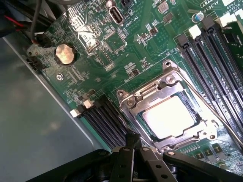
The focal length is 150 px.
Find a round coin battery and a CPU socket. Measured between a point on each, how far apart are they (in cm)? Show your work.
Round coin battery: pixel (64, 53), depth ≈ 15.1 cm
CPU socket: pixel (167, 85), depth ≈ 14.5 cm
Offset across the image ≈ 10.8 cm
Depth offset = 15.1 − 14.5 = 0.6 cm
Straight-line distance = √(offset across the image² + depth offset²) = √(10.8² + 0.6²) = 10.8 cm
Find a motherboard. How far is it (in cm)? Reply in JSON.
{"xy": [114, 53], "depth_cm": 14.8}
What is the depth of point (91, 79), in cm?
16.2
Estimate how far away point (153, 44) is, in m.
0.138
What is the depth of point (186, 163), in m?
0.089
